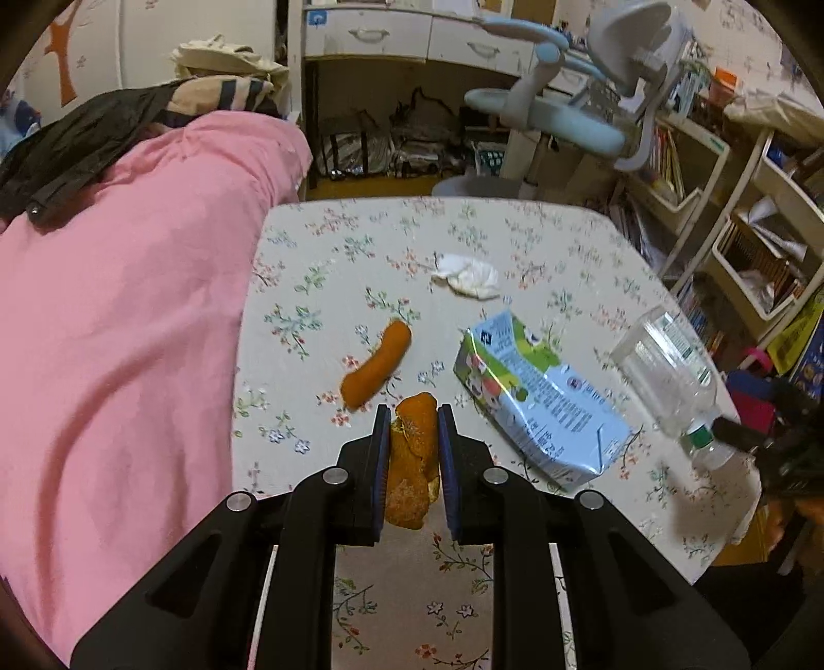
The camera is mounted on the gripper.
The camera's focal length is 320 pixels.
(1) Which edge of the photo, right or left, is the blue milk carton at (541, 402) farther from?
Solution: left
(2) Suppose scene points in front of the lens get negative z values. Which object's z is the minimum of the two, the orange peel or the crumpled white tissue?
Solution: the crumpled white tissue
